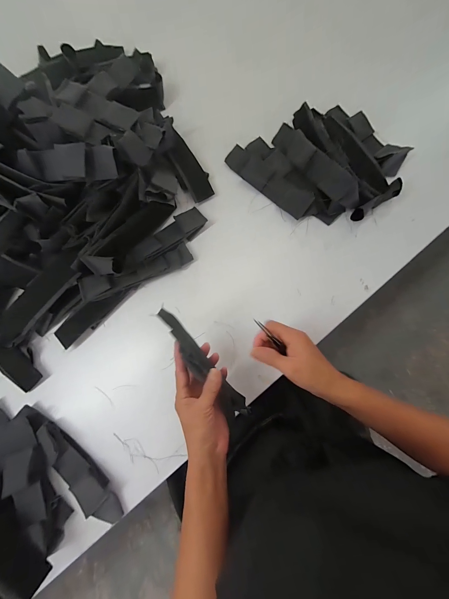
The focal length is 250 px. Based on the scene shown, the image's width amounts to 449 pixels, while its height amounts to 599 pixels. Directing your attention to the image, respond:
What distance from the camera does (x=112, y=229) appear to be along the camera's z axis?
1.367ft

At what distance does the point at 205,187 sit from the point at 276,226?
15.9 cm

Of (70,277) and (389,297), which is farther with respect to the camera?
(389,297)

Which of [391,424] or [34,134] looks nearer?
[391,424]

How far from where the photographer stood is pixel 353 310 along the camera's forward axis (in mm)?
445

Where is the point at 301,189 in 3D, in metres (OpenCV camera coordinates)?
(0.150, -0.215, 0.489)

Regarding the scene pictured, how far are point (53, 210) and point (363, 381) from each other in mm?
1246

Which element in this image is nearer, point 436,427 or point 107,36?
point 436,427

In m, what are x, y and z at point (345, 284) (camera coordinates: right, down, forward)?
(0.224, -0.027, 0.464)

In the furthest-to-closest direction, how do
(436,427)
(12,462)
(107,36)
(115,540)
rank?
(115,540) → (107,36) → (12,462) → (436,427)

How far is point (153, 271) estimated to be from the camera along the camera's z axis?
0.446 metres

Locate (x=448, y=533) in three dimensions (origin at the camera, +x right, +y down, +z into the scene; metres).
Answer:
(0.145, 0.151, 0.162)

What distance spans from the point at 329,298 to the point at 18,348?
0.545 m

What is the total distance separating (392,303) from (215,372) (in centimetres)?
123.5

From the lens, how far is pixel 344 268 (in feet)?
1.556

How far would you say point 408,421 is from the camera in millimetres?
286

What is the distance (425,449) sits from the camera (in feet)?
0.918

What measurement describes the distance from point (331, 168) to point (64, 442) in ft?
2.154

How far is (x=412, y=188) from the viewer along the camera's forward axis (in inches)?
22.69

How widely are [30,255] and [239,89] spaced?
0.616 metres

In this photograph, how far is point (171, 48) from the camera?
595 millimetres

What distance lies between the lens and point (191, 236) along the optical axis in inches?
18.95

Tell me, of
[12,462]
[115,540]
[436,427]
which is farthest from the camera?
[115,540]
